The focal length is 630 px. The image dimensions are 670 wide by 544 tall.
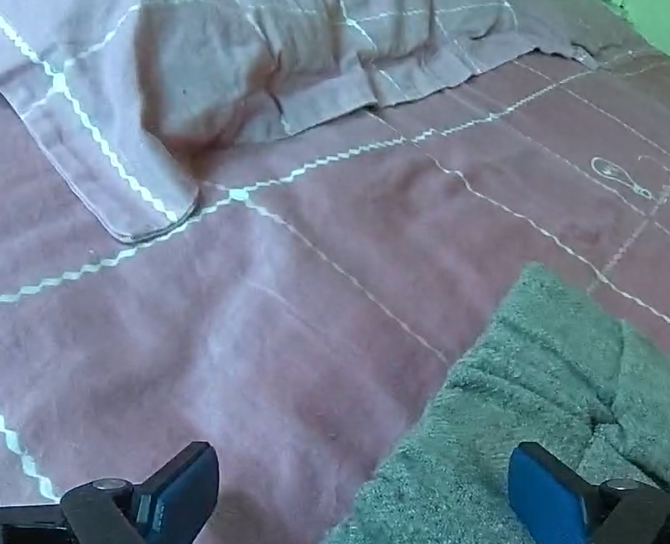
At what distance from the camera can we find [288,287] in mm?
237

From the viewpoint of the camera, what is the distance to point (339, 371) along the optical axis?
8.34 inches

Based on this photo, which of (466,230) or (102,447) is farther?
(466,230)

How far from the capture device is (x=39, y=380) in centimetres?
17.1

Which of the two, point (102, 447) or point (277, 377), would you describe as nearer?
point (102, 447)

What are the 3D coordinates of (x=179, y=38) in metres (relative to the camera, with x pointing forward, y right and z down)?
(0.281, -0.074, -0.111)

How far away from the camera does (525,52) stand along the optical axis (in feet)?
2.034

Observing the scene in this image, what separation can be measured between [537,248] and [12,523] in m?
0.290

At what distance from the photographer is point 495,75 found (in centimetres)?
55.6

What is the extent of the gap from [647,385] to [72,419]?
16.8 centimetres

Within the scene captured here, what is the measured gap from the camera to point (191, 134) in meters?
0.277

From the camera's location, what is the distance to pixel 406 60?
49.7cm

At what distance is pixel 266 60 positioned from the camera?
32.8 centimetres

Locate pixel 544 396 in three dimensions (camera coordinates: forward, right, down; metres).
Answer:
(0.159, 0.056, 0.033)

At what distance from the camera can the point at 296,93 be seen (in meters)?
0.359

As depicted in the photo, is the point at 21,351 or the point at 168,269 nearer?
the point at 21,351

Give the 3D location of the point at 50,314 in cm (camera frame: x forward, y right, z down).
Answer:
(19.2, -9.3, 1.3)

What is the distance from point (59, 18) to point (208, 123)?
3.50 inches

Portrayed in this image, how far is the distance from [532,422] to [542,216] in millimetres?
234

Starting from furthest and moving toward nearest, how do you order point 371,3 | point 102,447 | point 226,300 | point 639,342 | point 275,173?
point 371,3, point 275,173, point 226,300, point 639,342, point 102,447

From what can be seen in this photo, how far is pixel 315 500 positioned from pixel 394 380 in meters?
0.061

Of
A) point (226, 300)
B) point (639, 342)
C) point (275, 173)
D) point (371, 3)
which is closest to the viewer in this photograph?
point (639, 342)

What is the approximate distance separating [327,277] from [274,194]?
55mm
